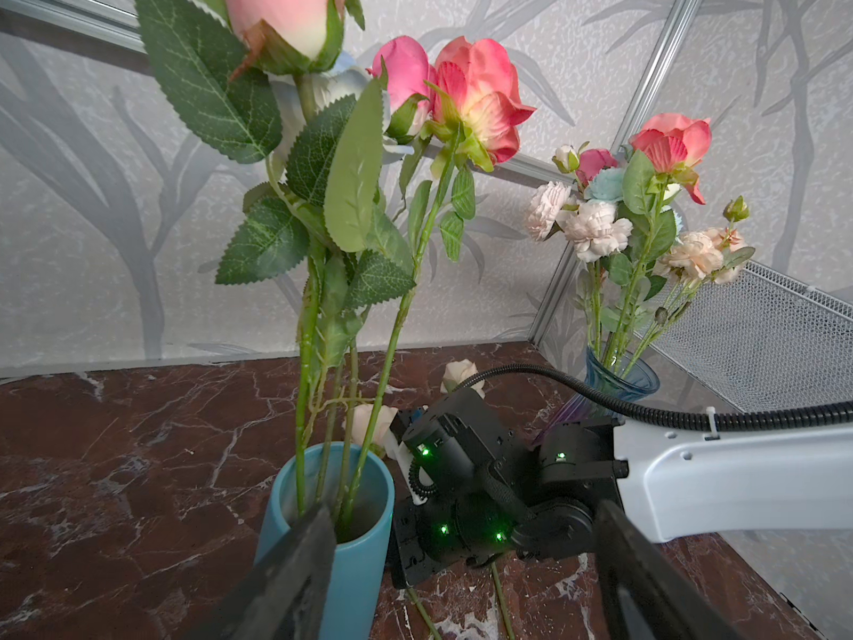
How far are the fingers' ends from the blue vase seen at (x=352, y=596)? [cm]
17.0 cm
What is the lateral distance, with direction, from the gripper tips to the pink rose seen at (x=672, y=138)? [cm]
Right by 22.4 cm
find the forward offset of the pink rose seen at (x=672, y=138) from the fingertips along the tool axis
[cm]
34.8 cm
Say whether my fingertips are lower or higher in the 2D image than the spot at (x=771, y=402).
Lower
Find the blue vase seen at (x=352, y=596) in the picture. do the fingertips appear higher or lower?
Higher
